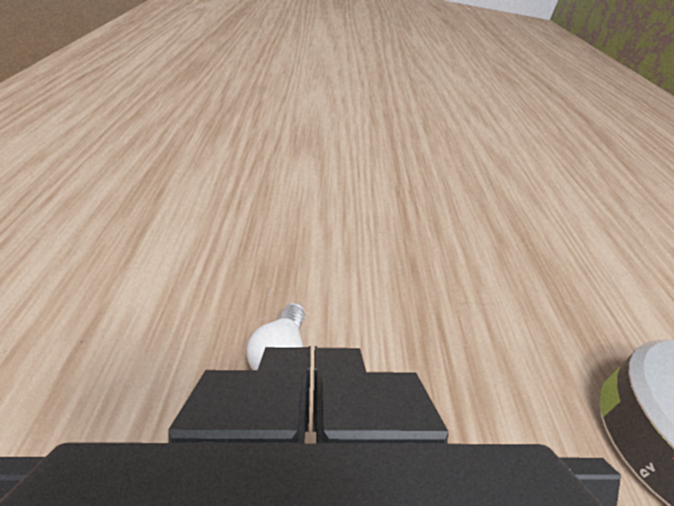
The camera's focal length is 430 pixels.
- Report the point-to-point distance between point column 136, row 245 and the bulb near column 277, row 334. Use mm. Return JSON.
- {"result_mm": 124}
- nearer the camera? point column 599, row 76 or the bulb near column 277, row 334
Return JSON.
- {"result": "bulb near column 277, row 334"}
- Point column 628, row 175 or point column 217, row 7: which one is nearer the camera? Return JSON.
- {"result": "point column 628, row 175"}
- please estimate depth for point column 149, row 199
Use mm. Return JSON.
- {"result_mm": 298}
